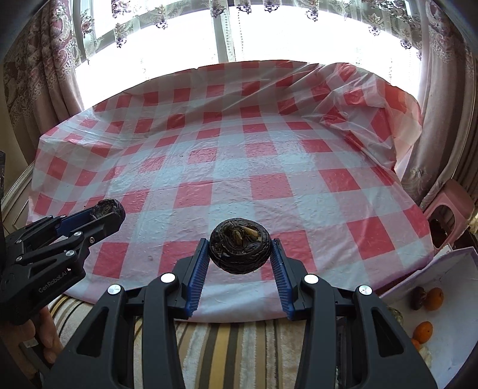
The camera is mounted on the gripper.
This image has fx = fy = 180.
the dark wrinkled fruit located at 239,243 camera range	108 millimetres
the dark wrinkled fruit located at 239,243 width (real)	38 millimetres
